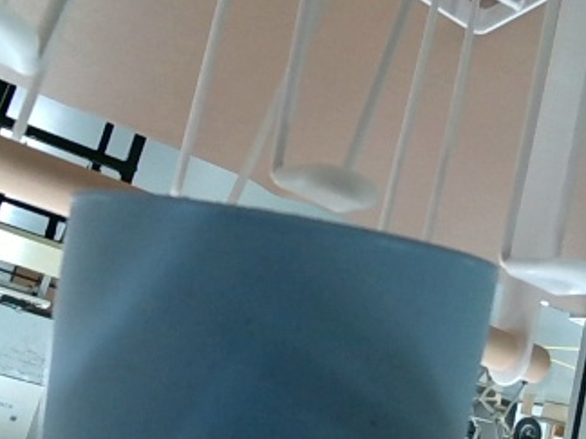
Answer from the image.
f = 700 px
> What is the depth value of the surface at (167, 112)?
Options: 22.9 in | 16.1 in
22.9 in
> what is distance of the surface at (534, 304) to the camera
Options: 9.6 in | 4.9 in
9.6 in
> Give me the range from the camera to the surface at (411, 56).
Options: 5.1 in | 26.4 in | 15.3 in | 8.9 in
15.3 in
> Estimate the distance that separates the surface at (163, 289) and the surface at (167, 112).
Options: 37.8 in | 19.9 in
19.9 in
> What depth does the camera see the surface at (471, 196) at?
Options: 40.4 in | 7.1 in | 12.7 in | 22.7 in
22.7 in
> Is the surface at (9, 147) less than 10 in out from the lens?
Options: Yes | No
Yes
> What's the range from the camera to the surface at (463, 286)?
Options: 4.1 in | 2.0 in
4.1 in
